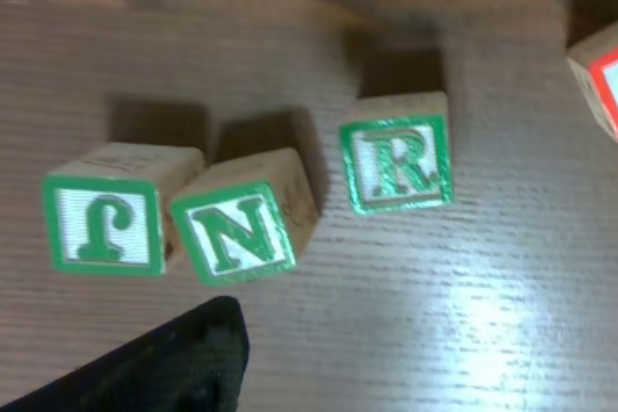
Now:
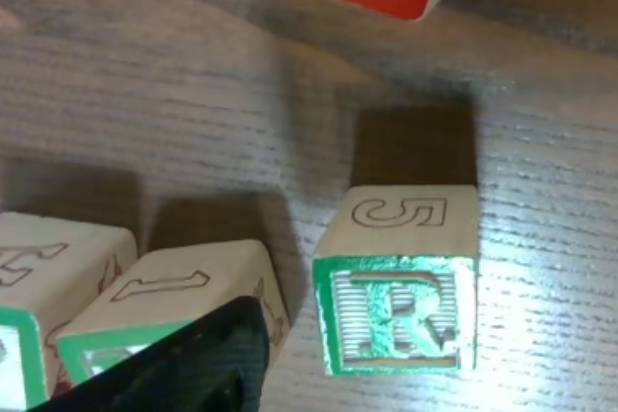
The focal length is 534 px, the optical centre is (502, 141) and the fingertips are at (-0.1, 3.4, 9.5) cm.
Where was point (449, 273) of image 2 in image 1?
[430, 130]
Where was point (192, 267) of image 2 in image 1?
[249, 163]
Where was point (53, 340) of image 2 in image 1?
[165, 207]
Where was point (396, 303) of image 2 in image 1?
[395, 155]
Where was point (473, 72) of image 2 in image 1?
[435, 9]
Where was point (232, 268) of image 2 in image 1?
[278, 161]
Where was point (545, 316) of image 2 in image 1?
[503, 179]
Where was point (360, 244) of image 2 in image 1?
[368, 115]
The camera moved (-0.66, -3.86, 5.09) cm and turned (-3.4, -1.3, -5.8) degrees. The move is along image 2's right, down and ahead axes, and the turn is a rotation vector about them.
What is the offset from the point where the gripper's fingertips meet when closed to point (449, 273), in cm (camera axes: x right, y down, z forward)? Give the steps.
Match in image 1: (430, 130)
Lens distortion: small
Without the rotation = (430, 130) rotated by (3.4, 1.3, 5.8) degrees = (445, 92)
Disparity in y = 92 - 273 = -181 px
Pixels from centre = 92 - 141 = -49 px
Depth = (focal length * move down - pixels from centre * move ahead) / disparity = (534 * (-3.86) - (-49) * 5.09) / (-181) = (-2061.24 - (-249.41)) / (-181) = -1811.83 / (-181) = 10.0 cm
Right of the camera = (x - centre x) * depth / focal length = (449 - 502) * 10.0 / 534 = -1.0 cm
Down from the camera = (y - centre y) * depth / focal length = (273 - 141) * 10.0 / 534 = 2.5 cm
From the fingertips = (right, down, depth) - fingertips = (-1.0, 2.5, 10.0) - (-0.1, 3.4, 9.5) = (-0.9, -0.9, 0.5) cm
Between the fingers? maybe
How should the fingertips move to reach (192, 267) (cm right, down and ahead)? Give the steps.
Match in image 1: (249, 163)
Lens distortion: small
Without the rotation = (249, 163) rotated by (3.4, 1.3, 5.8) degrees = (264, 106)
Disparity in y = 106 - 267 = -161 px
Pixels from centre = 106 - 141 = -35 px
Depth = (focal length * move down - pixels from centre * move ahead) / disparity = (534 * (-3.86) - (-35) * 5.09) / (-161) = (-2061.24 - (-178.15)) / (-161) = -1883.09 / (-161) = 11.7 cm
Right of the camera = (x - centre x) * depth / focal length = (192 - 502) * 11.7 / 534 = -6.8 cm
Down from the camera = (y - centre y) * depth / focal length = (267 - 141) * 11.7 / 534 = 2.8 cm
From the fingertips = (right, down, depth) - fingertips = (-6.8, 2.8, 11.7) - (-0.1, 3.4, 9.5) = (-6.7, -0.6, 2.2) cm
Between the fingers? no
